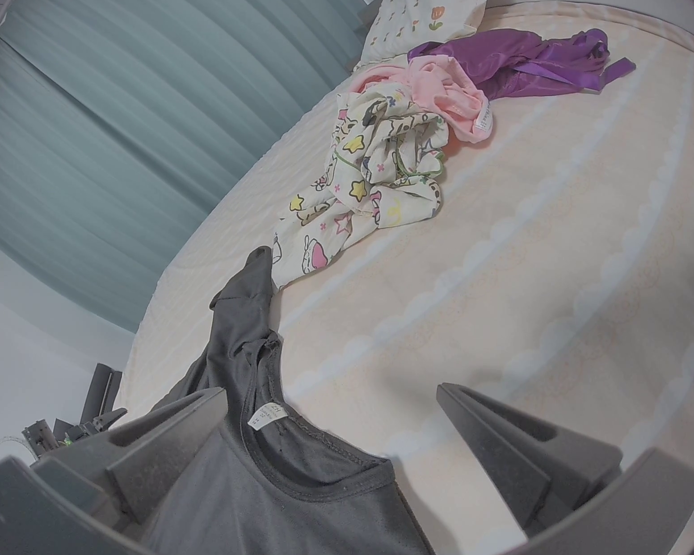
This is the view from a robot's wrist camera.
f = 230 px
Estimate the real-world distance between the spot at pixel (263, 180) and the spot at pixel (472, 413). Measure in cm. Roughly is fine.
The spot at pixel (472, 413) lies at a distance from the spot at pixel (263, 180) of about 77 centimeters.
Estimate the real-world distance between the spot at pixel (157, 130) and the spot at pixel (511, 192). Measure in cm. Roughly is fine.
The spot at pixel (511, 192) lies at a distance from the spot at pixel (157, 130) of about 167 centimeters.
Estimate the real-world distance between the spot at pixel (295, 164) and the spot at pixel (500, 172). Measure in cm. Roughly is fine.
The spot at pixel (500, 172) lies at a distance from the spot at pixel (295, 164) of about 49 centimeters.
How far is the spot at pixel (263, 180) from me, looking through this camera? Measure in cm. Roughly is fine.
The spot at pixel (263, 180) lies at roughly 68 centimeters from the camera.
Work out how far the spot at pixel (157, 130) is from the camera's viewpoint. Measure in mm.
The z-distance from the camera to the spot at pixel (157, 130) is 948 millimeters.
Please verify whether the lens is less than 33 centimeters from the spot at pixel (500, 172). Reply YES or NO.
YES.
